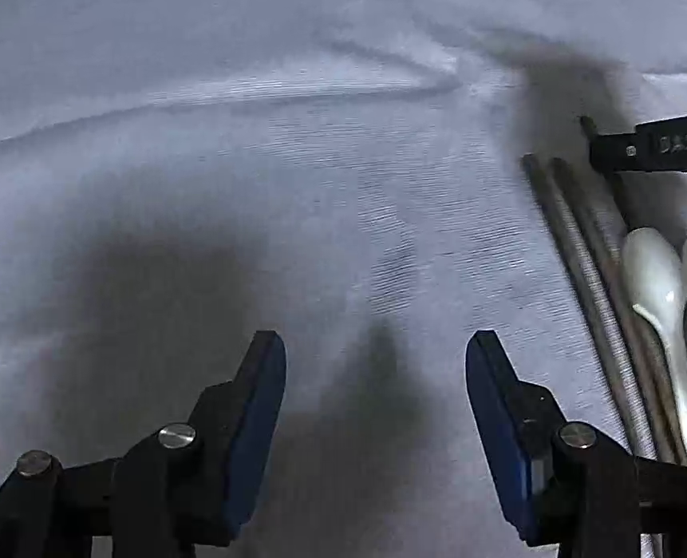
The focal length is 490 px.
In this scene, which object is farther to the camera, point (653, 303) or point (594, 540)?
point (653, 303)

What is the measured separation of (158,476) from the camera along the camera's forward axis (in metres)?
0.07

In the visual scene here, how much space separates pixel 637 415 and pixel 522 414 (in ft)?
0.45

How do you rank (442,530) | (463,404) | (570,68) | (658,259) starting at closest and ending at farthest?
(442,530), (463,404), (658,259), (570,68)

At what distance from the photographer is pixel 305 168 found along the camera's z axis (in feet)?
0.70

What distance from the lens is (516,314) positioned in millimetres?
194

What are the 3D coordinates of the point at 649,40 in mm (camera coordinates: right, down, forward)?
(257, -194, 316)

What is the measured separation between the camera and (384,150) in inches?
8.80

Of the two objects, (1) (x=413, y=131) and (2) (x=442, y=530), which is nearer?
(2) (x=442, y=530)

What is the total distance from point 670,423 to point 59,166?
30.2 cm

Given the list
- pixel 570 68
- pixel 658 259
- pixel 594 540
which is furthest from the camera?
pixel 570 68

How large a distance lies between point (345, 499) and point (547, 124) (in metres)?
0.22

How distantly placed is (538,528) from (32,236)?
209mm

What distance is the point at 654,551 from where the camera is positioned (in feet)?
0.49

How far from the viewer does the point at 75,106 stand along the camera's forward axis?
0.701ft

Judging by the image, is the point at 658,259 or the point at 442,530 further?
the point at 658,259

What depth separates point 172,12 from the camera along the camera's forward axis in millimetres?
253

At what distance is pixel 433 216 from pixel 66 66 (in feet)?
0.71

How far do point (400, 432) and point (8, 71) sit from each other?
0.28 metres

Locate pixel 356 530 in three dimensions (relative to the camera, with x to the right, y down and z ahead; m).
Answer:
(0.003, 0.087, 0.153)

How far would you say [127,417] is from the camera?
0.16 m

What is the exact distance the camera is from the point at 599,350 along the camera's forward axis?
0.19 metres

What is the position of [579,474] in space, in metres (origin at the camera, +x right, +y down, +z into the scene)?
(0.038, 0.033, 0.069)
